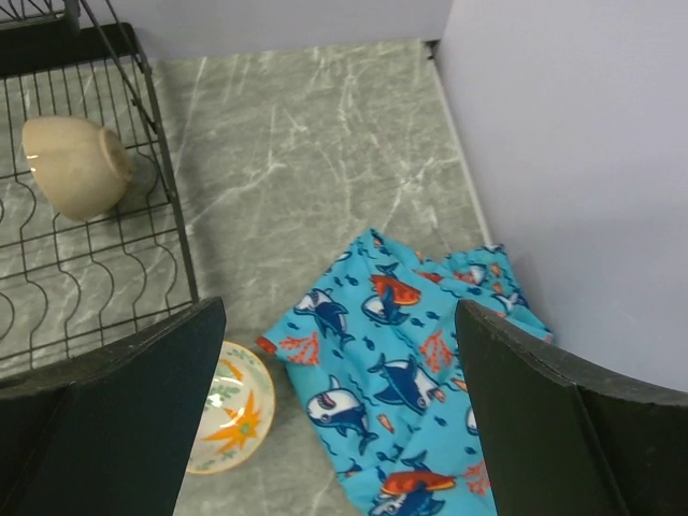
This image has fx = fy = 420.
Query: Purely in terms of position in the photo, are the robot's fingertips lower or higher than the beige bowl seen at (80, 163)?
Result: lower
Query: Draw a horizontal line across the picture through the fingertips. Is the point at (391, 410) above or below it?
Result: below
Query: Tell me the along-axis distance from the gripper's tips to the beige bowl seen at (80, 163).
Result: 25.8 cm
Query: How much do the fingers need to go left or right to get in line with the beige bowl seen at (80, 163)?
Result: 27.1 cm to the left
